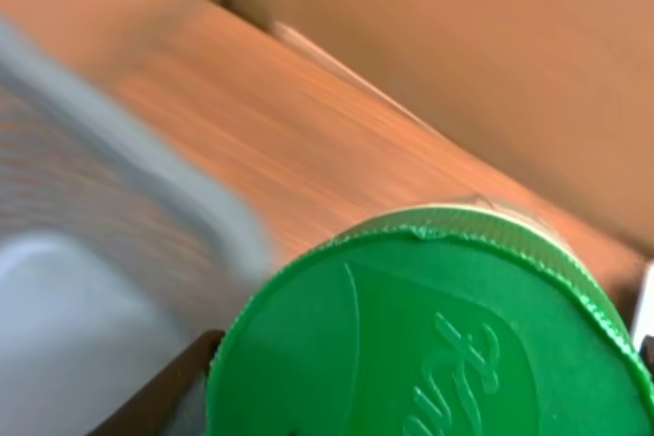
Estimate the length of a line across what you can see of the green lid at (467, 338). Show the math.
Actual size ≈ 5.8 cm
Opposite edges: (226, 338), (629, 338)
Apparent size = 629 - 226 = 403 px
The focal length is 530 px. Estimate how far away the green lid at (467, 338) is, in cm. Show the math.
Depth = focal length * actual size / apparent size = 530 * 5.8 / 403 = 7.6 cm
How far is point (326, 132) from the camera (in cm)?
64.4
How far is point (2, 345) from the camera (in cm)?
45.6
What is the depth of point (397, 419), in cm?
7.4
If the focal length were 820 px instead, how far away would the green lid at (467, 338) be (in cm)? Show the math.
Depth = focal length * actual size / apparent size = 820 * 5.8 / 403 = 11.8 cm
